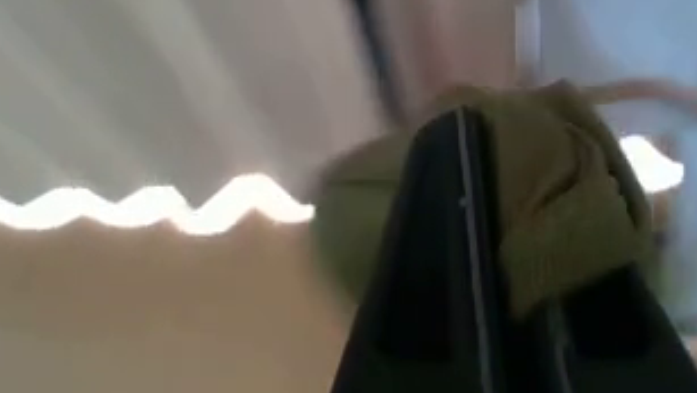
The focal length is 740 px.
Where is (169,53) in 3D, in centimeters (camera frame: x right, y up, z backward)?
(-24.0, 19.5, -103.1)

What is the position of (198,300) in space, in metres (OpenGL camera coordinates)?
(-0.270, -0.190, -1.409)

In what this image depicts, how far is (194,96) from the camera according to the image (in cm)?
113.8

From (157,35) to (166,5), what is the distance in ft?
0.399

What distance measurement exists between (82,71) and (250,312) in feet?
1.736

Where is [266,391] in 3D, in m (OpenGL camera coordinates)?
(-0.136, -0.331, -1.301)

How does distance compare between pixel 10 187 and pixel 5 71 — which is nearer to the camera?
pixel 5 71

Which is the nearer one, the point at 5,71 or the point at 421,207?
the point at 421,207

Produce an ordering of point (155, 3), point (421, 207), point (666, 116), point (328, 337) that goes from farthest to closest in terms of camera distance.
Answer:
point (328, 337) > point (155, 3) > point (666, 116) > point (421, 207)

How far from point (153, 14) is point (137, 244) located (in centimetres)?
65.7

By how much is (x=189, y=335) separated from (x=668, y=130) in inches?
39.13

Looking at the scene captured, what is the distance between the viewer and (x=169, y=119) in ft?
3.887

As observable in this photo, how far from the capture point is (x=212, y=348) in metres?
1.364

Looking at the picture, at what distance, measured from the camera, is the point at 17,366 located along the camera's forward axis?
1.455 m

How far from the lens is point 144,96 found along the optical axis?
1126 millimetres

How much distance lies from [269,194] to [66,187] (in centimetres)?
36.1

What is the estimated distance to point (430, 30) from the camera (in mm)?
997

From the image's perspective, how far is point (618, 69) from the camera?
2.078 ft

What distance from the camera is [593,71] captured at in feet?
2.159

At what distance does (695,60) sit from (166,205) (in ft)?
3.687

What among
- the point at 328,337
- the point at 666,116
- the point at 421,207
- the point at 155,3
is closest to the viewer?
the point at 421,207

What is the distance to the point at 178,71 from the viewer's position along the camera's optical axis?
107.2 cm

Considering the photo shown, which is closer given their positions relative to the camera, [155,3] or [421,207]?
[421,207]
